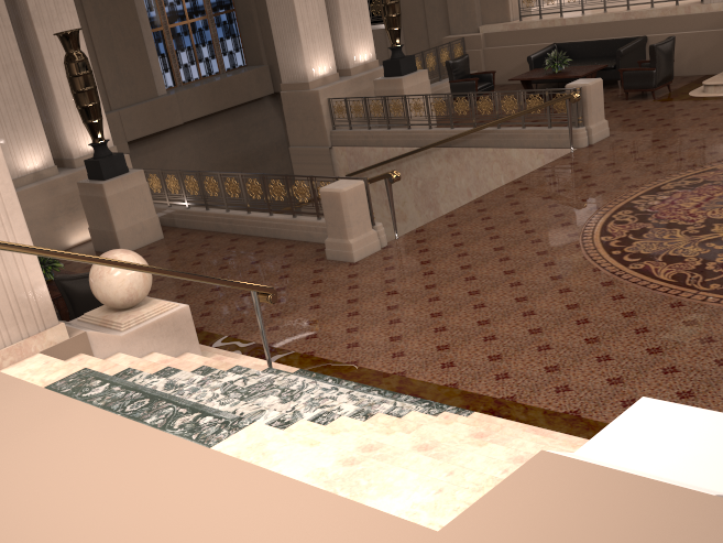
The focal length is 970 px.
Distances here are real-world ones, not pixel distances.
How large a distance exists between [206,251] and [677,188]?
5.67 m

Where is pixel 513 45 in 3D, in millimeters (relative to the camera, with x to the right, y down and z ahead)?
(2927, -4300, 19845)

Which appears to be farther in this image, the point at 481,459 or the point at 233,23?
the point at 233,23

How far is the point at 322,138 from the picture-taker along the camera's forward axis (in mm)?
17432

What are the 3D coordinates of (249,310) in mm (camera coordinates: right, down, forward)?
(-1156, 396, 10012)

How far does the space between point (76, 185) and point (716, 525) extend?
11784mm

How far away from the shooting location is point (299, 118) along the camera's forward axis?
57.9 ft

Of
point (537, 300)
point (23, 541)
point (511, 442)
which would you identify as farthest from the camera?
point (537, 300)

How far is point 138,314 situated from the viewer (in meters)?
7.73

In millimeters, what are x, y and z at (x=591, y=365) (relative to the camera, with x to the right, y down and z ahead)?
(1752, 715, 7439)

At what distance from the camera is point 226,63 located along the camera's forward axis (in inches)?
990

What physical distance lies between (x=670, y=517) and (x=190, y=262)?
29.5ft

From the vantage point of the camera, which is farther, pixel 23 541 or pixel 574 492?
pixel 23 541

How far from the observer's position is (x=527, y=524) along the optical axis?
3902 millimetres

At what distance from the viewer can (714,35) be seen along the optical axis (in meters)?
17.0

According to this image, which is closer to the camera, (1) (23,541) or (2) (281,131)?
(1) (23,541)

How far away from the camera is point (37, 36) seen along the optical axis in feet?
44.9

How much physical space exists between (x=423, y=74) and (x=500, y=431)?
1172 cm

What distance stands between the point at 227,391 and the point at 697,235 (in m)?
5.53

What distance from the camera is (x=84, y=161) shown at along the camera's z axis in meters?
13.1

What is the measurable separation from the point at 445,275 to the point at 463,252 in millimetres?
687

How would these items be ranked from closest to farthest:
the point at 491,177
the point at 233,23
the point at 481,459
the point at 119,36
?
1. the point at 481,459
2. the point at 491,177
3. the point at 119,36
4. the point at 233,23

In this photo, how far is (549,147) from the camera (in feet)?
47.1
